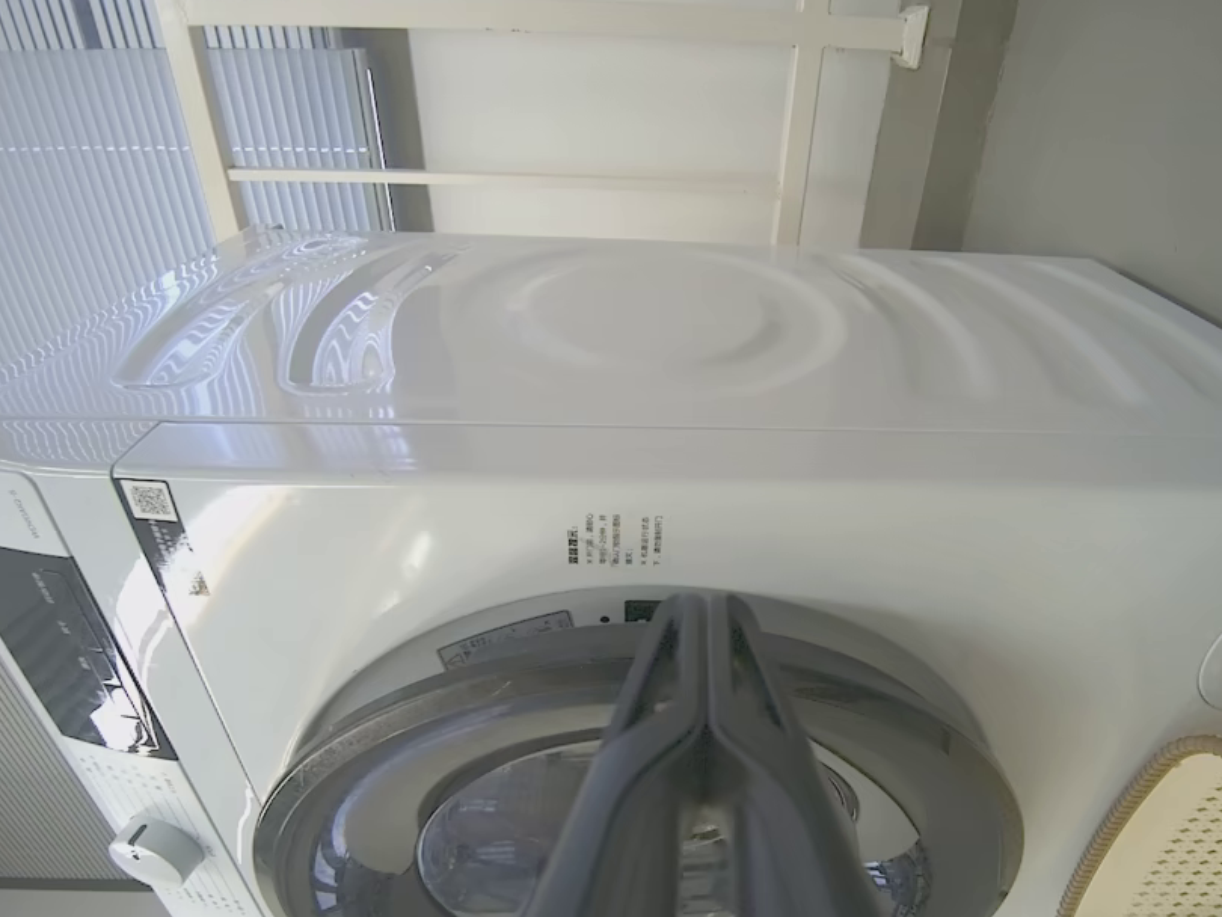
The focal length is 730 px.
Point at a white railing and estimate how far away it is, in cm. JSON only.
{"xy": [190, 9], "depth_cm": 81.3}
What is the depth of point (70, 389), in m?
0.379
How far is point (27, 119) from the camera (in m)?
0.919
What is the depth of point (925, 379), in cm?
42.1
